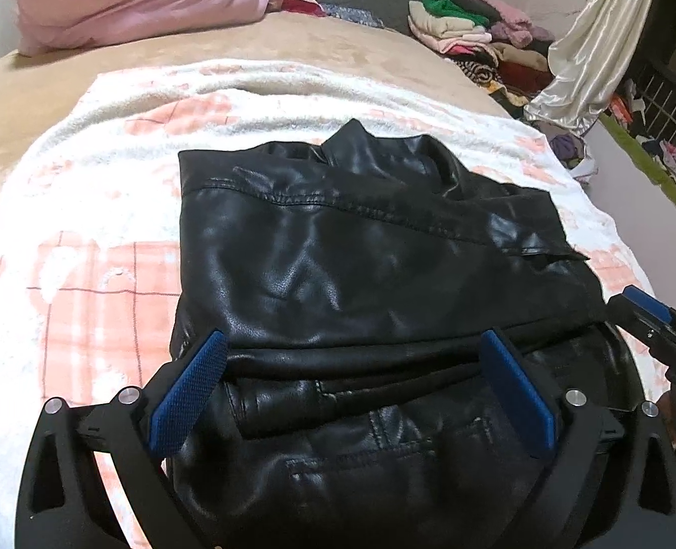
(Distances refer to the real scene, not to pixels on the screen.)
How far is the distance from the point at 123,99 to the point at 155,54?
308 millimetres

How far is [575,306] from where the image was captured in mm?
237

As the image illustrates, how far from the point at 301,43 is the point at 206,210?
75.8 cm

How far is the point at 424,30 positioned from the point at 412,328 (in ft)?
5.880

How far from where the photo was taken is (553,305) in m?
0.230

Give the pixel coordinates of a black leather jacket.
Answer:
(362, 269)

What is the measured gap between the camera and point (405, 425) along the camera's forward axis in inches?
6.43

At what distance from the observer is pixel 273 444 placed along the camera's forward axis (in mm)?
139

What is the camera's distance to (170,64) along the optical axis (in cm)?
40.3

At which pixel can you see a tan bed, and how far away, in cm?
(301,47), 63.2 cm

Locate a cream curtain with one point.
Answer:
[599, 37]

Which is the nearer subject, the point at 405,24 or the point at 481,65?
the point at 481,65

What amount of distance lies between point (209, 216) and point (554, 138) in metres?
1.724

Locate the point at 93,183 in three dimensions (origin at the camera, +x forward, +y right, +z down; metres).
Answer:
(0.207, -0.223, -0.075)

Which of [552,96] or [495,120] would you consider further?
[552,96]

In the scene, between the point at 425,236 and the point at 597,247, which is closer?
the point at 425,236

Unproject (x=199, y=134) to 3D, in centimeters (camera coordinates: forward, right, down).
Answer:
(28.6, -15.1, -14.7)

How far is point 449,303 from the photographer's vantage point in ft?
0.642

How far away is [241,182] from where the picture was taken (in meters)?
0.202

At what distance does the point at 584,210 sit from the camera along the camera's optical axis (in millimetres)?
487
